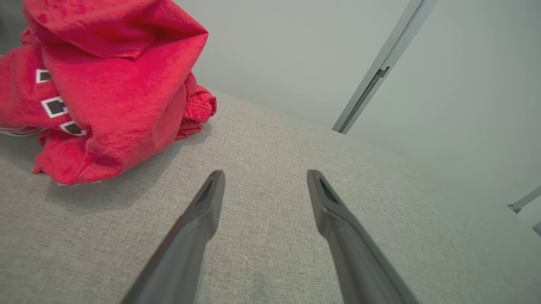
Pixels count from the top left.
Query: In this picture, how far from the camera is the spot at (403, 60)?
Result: 60.1 centimeters.
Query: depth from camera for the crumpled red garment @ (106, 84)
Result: 14.6 centimeters.
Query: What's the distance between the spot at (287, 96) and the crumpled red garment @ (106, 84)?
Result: 56.4 centimeters.
